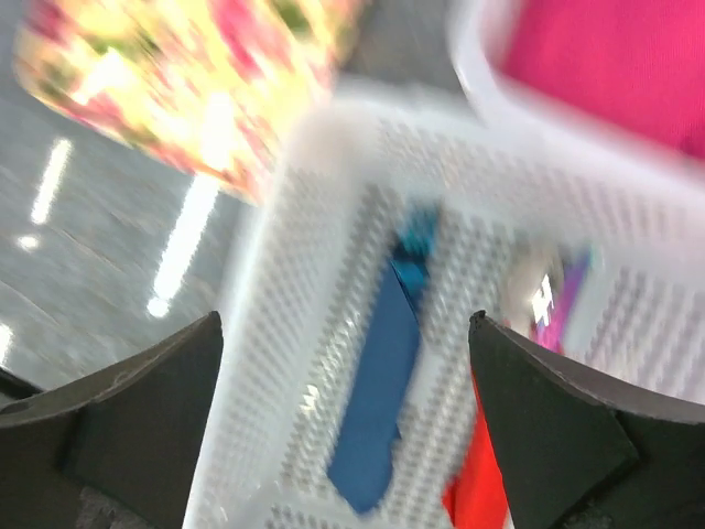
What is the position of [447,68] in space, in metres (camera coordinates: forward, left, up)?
(0.297, -0.068, 0.136)

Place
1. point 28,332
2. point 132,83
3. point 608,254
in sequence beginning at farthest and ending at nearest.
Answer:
point 28,332 → point 132,83 → point 608,254

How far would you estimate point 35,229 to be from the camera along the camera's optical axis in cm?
35.2

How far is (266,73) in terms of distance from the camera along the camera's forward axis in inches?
12.07

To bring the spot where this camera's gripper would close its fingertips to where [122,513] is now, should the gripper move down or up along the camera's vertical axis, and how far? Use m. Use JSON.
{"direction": "down", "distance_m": 0.029}

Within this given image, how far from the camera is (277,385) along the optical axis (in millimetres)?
319

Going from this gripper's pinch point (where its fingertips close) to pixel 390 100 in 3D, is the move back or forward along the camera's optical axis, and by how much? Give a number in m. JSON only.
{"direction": "forward", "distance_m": 0.060}

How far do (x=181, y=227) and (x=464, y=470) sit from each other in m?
0.286

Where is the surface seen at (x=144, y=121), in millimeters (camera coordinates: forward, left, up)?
(323, 155, 109)

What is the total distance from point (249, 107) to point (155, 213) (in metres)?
0.112

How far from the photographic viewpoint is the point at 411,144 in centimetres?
24.1

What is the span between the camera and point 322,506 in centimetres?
35.8

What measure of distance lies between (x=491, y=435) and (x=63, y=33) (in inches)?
15.35

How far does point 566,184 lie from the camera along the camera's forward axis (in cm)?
22.5

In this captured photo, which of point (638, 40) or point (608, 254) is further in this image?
point (608, 254)

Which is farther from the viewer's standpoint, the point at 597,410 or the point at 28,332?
the point at 28,332

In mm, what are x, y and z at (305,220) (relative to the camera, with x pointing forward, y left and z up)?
(262, 27, 27)

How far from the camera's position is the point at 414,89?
0.301 meters

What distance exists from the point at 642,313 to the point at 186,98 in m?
0.358

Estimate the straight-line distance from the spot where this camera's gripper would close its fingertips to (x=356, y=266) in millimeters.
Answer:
174

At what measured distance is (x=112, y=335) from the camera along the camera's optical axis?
36.2 cm

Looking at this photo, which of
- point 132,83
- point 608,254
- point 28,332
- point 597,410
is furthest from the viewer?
point 28,332

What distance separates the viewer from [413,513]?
35.1 centimetres

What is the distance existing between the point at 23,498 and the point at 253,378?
0.223 m

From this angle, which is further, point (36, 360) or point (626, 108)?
point (36, 360)

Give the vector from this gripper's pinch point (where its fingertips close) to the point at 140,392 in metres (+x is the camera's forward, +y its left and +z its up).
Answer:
(-0.057, 0.043, -0.007)

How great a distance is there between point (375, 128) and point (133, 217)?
21.7cm
